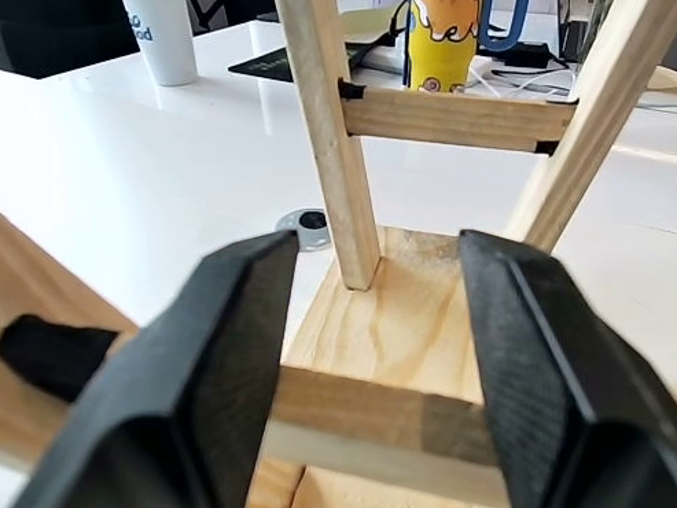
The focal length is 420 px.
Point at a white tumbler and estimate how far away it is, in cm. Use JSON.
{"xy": [151, 3], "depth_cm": 58.0}
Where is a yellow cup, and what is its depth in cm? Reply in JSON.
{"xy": [452, 10], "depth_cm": 46.0}
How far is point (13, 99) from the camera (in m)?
0.595
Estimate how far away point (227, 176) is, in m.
0.423
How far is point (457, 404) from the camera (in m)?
0.091
